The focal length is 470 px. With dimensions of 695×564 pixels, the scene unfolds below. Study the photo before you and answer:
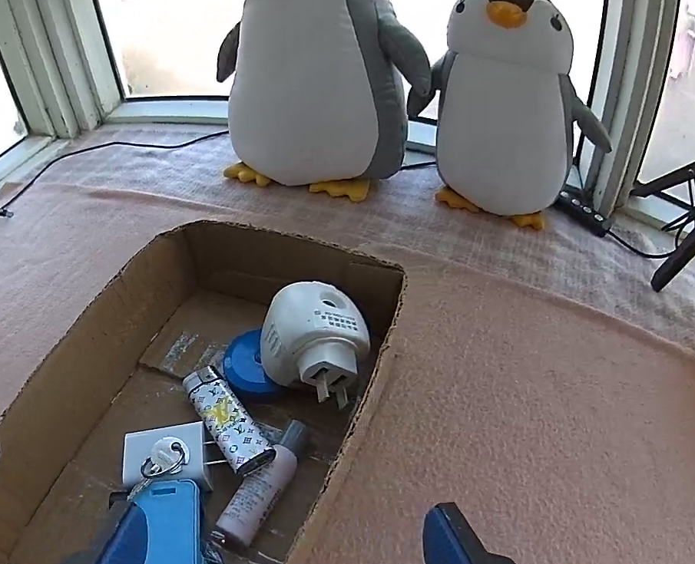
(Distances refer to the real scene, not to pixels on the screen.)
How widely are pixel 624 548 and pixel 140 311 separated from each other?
1.093 feet

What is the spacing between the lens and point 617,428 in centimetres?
25.9

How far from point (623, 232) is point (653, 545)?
309 millimetres

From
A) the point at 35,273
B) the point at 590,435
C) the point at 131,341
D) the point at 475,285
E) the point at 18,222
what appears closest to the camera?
the point at 590,435

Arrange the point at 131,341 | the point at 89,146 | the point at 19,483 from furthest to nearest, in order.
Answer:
the point at 89,146 → the point at 131,341 → the point at 19,483

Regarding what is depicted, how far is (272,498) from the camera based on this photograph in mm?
211

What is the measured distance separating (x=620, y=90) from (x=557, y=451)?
0.330 m

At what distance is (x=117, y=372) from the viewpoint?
27.3cm

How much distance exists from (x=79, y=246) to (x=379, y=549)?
0.378m

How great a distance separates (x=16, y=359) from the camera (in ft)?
0.987

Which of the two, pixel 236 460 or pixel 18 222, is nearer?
pixel 236 460

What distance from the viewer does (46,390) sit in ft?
0.721

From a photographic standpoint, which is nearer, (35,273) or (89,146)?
(35,273)

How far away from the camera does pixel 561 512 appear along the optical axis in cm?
22.1

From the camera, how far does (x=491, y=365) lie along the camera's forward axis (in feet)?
0.969

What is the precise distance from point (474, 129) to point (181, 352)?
0.292 meters

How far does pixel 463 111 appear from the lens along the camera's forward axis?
14.83 inches

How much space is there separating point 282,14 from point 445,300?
10.72 inches

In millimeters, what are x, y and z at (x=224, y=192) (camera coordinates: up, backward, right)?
(93, -456, -119)

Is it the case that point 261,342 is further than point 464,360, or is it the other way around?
point 464,360

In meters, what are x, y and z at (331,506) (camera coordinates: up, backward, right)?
(-0.116, -0.226, -0.007)

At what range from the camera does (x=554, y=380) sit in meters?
0.288

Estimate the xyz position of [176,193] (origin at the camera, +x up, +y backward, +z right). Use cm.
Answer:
(9.7, -46.2, -17.2)
